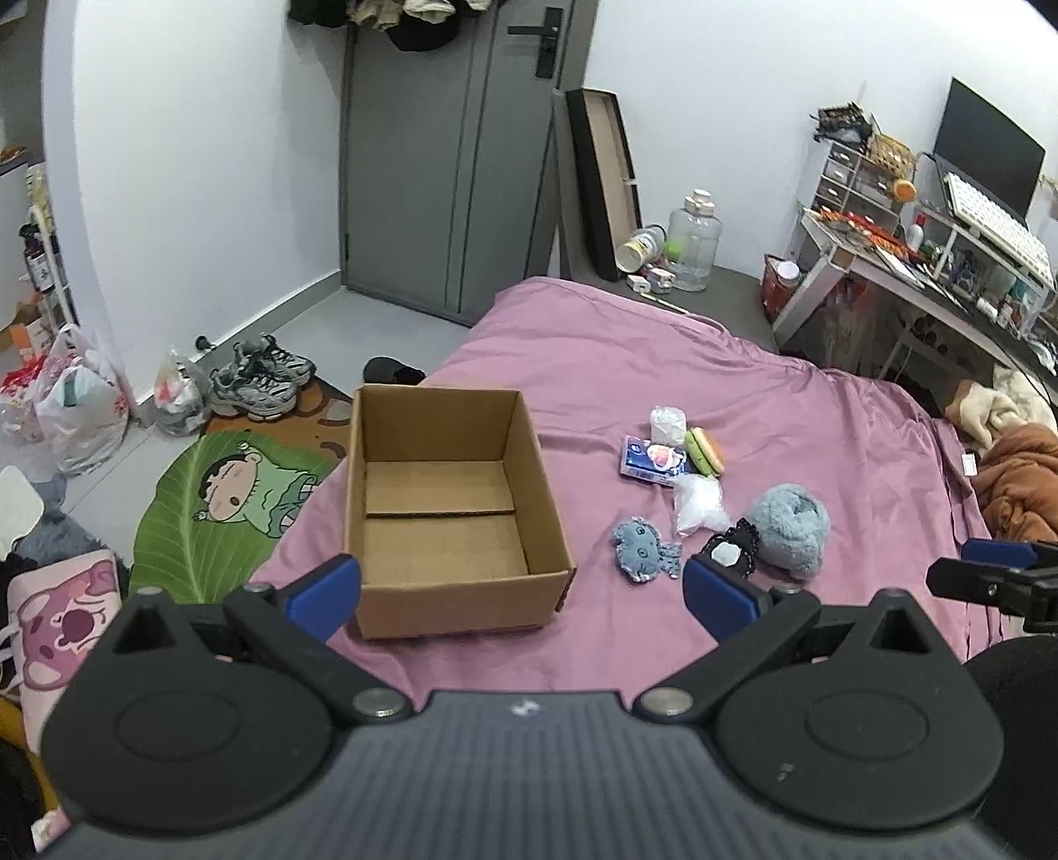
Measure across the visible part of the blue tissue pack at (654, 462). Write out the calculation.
Real size: about 7.5 cm
Edge pixels: (621, 454), (686, 470)
Size in the image = sqrt((686 - 621)^2 + (470 - 454)^2) = 67 px
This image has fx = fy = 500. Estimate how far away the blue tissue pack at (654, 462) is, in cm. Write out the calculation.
Distance = focal length * real size / size in the image = 500 * 7.5 / 67 = 56.0 cm
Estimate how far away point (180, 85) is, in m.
0.72
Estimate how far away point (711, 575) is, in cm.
11.6
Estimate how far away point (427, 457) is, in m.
0.50
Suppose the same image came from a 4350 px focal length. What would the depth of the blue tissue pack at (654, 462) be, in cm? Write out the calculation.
Distance = focal length * real size / size in the image = 4350 * 7.5 / 67 = 486.9 cm
